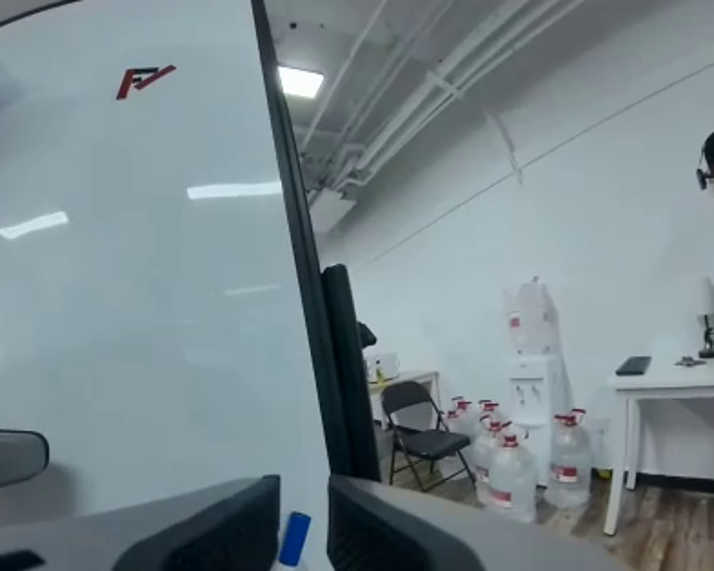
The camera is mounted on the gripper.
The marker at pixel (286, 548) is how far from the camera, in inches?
5.5 in

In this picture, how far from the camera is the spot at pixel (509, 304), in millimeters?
1944 mm

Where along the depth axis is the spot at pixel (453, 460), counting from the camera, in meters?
1.930 m

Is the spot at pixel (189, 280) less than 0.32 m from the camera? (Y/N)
Y

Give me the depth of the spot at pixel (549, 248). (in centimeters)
184.2 cm

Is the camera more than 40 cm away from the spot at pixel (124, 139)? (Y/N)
N

